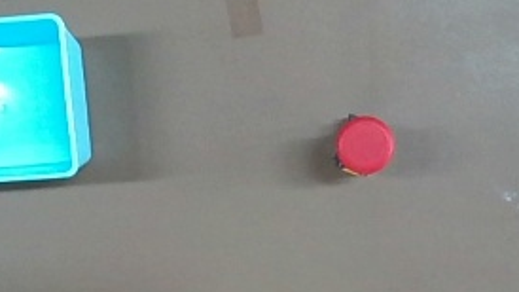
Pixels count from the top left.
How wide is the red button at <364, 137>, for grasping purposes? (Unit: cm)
roughly 3.9 cm
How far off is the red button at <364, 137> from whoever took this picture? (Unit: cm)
roughly 49.5 cm
